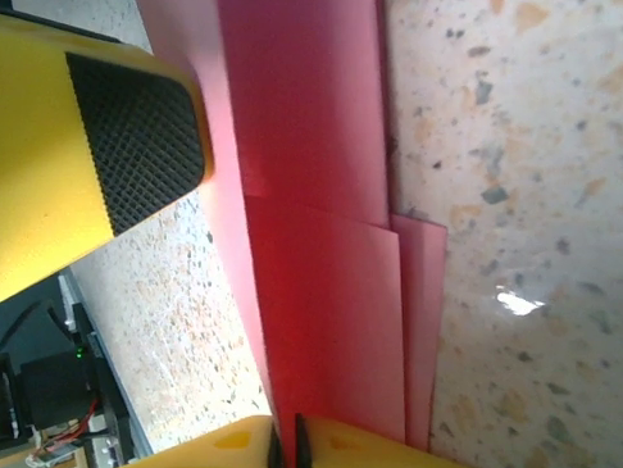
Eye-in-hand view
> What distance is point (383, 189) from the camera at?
About 2.8 inches from the camera.
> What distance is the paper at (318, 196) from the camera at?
About 2.9 inches from the camera.
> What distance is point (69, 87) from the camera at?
About 2.8 inches from the camera.
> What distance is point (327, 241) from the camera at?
About 3.0 inches from the camera.
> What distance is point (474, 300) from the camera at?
About 2.6 inches from the camera.
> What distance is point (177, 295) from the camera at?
About 7.3 inches from the camera.
